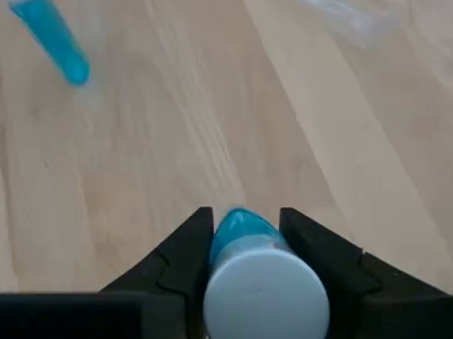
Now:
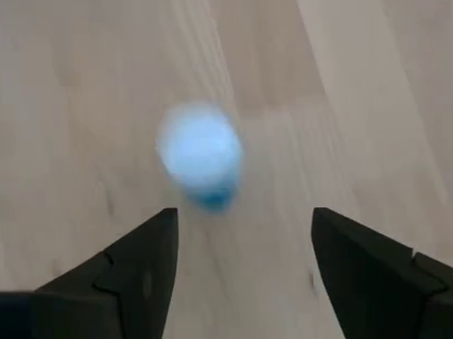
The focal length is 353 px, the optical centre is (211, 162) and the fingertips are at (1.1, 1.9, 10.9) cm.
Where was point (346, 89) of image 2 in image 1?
[349, 187]
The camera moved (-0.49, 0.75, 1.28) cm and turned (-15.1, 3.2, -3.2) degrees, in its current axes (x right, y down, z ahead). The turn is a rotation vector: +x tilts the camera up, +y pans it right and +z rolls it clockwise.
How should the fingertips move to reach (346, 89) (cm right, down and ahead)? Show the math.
Same point in image 1: (349, 187)
Lens distortion: small
With the camera's turn undone = (349, 187) rotated by (15.1, -3.2, 3.2) degrees = (329, 101)
Parallax in x = 329 − 346 = -17 px
Pixels from centre = 329 − 211 = 118 px
Depth = (focal length × move right − pixels from centre × move ahead) ÷ parallax = (353 × (-0.49) − 118 × 1.28) ÷ (-17) = (-172.97 − 151.04) ÷ (-17) = -324.01 ÷ (-17) = 19.1 cm
Right of the camera = (x − centre x) × depth ÷ focal length = (346 − 211) × 19.1 ÷ 353 = 7.3 cm
Down from the camera = (y − centre y) × depth ÷ focal length = (89 − 162) × 19.1 ÷ 353 = -3.9 cm
From the fingertips = (right, down, depth) − fingertips = (7.3, -3.9, 19.1) − (1.1, 1.9, 10.9) = (6.2, -5.8, 8.2) cm
Between the fingers? no
